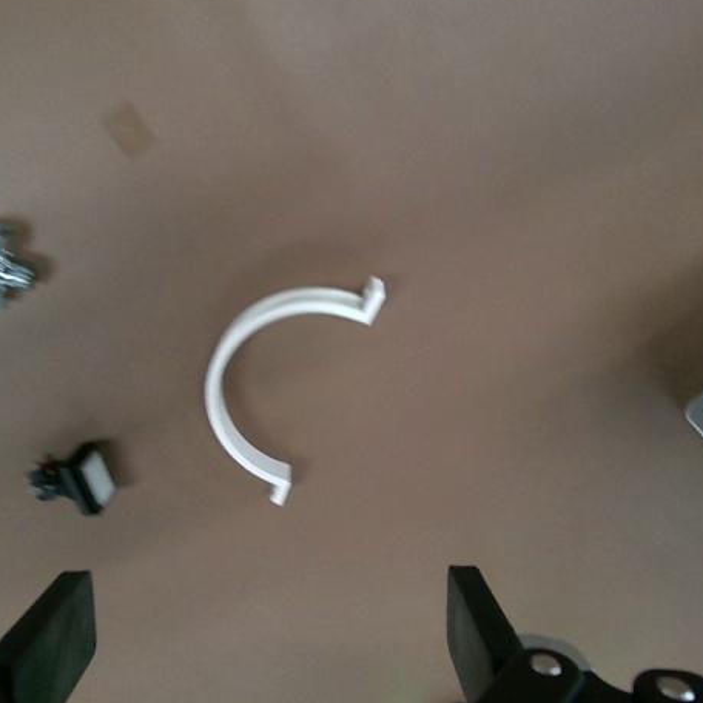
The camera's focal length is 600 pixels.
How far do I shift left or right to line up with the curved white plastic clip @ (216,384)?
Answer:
6.1 centimetres to the left
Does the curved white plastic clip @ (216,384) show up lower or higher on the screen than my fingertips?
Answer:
higher
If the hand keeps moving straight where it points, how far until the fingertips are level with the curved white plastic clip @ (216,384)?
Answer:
about 28.6 centimetres
